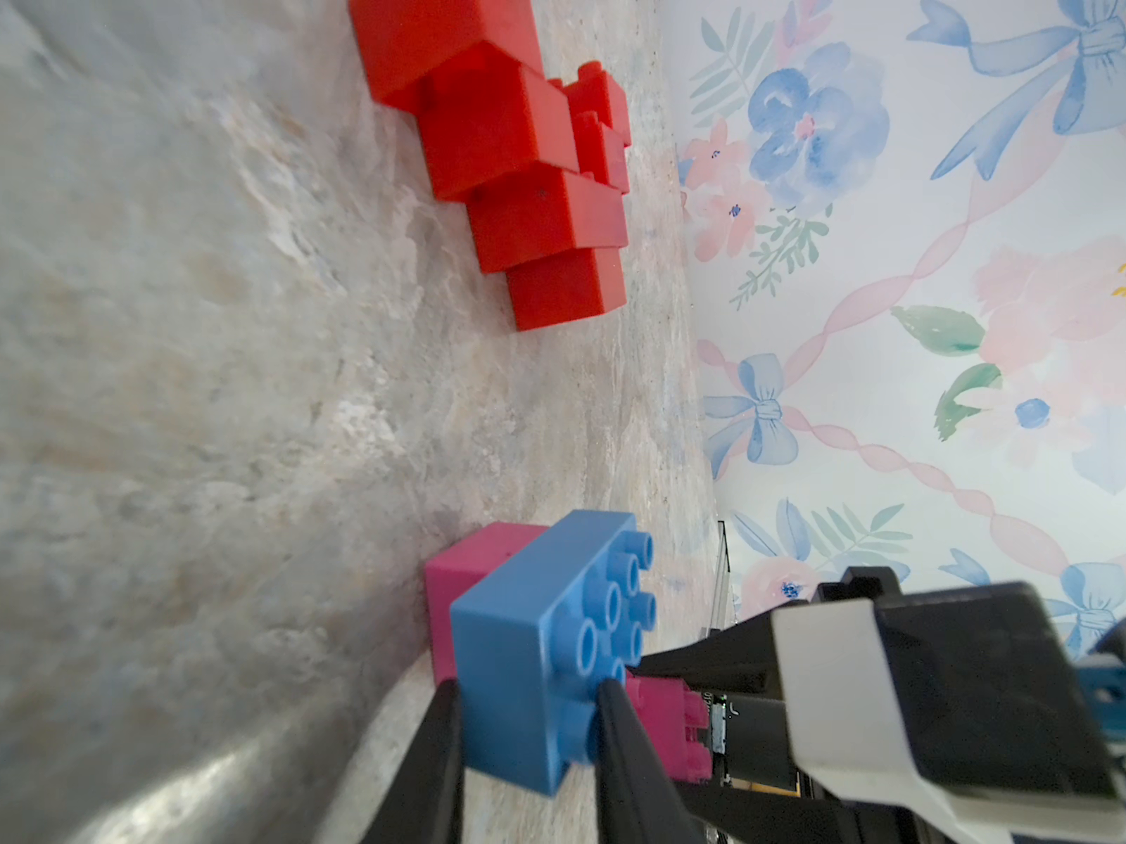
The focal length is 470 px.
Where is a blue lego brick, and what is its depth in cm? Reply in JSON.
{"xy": [551, 622], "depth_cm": 8.2}
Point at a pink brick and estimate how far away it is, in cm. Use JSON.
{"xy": [490, 546], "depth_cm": 12.0}
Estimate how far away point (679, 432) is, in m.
0.416
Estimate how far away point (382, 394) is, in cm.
10.5
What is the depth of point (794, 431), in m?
0.599
